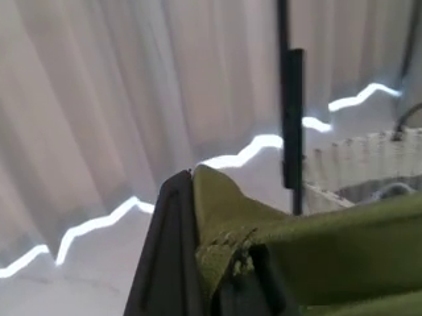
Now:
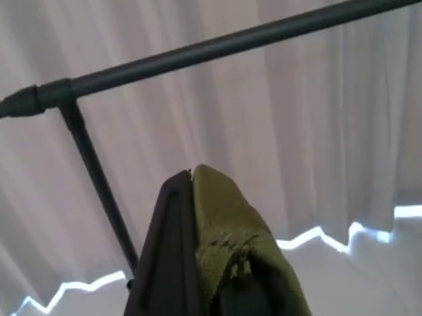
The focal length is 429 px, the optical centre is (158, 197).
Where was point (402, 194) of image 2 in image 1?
[200, 148]
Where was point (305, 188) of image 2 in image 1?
[109, 158]
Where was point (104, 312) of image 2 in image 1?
out of view
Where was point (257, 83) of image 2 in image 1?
[23, 45]
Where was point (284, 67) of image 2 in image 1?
[47, 25]
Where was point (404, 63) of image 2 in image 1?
[163, 11]
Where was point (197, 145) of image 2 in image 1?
out of view
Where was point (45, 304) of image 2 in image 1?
out of view
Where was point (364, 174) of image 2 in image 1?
[160, 132]
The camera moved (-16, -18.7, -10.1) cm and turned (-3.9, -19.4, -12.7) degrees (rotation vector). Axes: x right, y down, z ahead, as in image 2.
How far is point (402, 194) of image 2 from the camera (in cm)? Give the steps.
Same point in image 1: (200, 148)
Lens distortion: small
Corrected for the turn = (200, 148) rotated by (3.9, 19.4, 12.7) degrees = (373, 141)
Parallax in y = 141 - 194 = -53 px
Pixels from centre = 141 - 197 = -56 px
Depth = (focal length * move down - pixels from centre * move ahead) / parallax = (429 * (-18.7) - (-56) * (-10.1)) / (-53) = (-8022.3 - 565.6) / (-53) = -8587.9 / (-53) = 162.0 cm
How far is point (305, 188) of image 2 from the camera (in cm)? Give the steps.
Same point in image 1: (109, 158)
Lens distortion: small
Corrected for the turn = (109, 158) rotated by (3.9, 19.4, 12.7) degrees = (269, 133)
Parallax in y = 133 - 188 = -55 px
Pixels from centre = 133 - 197 = -64 px
Depth = (focal length * move down - pixels from centre * move ahead) / parallax = (429 * (-18.7) - (-64) * (-10.1)) / (-55) = (-8022.3 - 646.4) / (-55) = -8668.7 / (-55) = 157.6 cm
